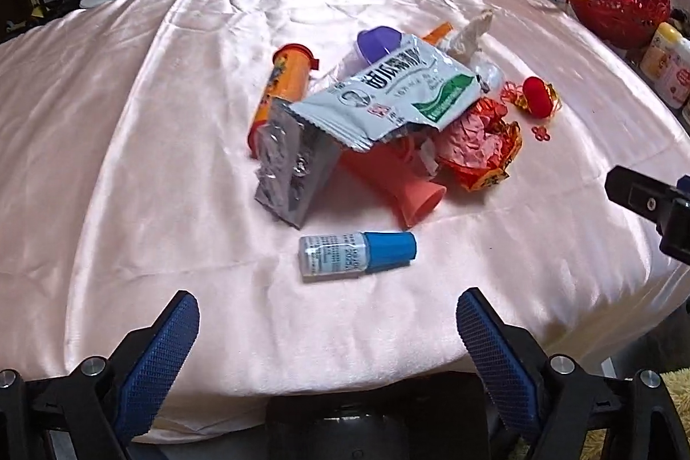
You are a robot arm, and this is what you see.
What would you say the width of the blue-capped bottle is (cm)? About 2.0 centimeters
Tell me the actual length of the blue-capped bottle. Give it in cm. About 5.8 centimeters
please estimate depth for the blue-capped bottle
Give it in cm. About 16.2 centimeters
